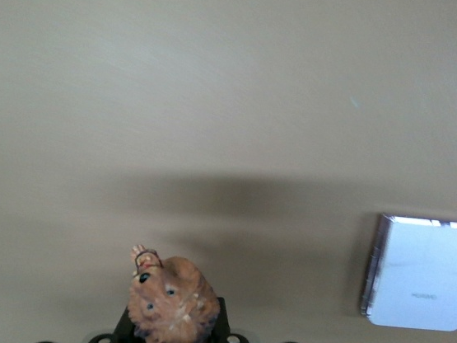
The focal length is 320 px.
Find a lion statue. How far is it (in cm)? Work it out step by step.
Pixel: (172, 306)
Opposite edges: (128, 315), (215, 322)
Size in pixels = sqrt((215 - 128)^2 + (322 - 315)^2) = 87 px
Real size: about 3.3 cm
Depth = focal length * real size / size in pixels = 320 * 3.3 / 87 = 12.1 cm
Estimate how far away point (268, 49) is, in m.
0.229
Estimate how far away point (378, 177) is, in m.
0.242
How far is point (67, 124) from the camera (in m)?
0.246
